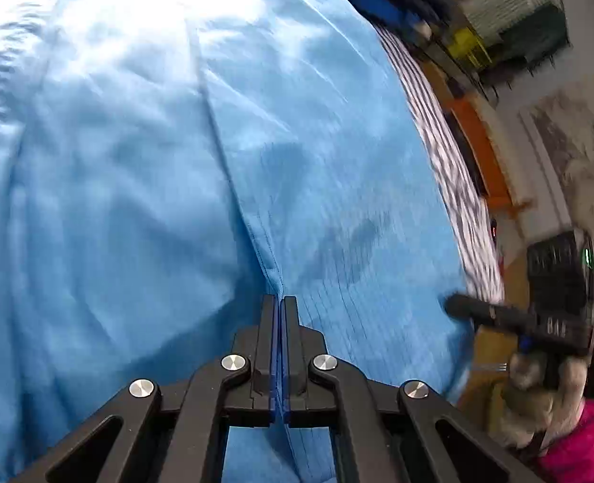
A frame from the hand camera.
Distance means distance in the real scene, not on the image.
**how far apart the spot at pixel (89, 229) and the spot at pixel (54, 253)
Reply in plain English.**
Around 2.0 centimeters, point to point.

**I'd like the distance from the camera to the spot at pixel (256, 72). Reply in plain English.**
18.5 centimeters.

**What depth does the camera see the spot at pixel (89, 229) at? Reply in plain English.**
10.7 centimeters, roughly.

